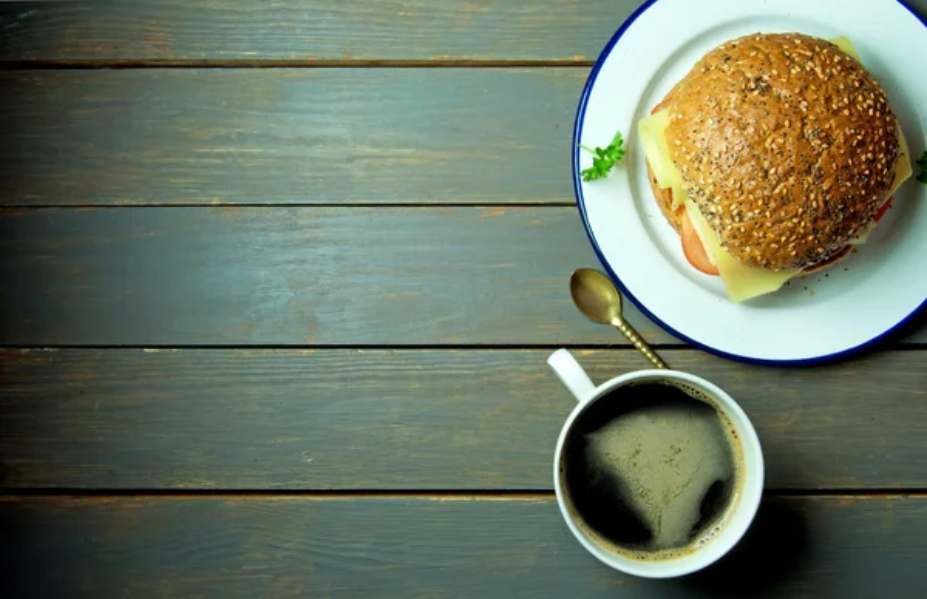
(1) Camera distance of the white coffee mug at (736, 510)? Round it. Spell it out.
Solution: sixty centimetres
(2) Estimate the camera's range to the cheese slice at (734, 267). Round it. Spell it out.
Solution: sixty centimetres
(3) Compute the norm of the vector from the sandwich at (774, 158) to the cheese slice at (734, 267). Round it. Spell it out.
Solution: five centimetres
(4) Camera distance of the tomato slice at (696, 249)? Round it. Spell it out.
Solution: sixty-two centimetres
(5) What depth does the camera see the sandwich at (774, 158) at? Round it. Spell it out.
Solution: fifty-eight centimetres
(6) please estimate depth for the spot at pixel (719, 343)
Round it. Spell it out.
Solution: sixty-two centimetres
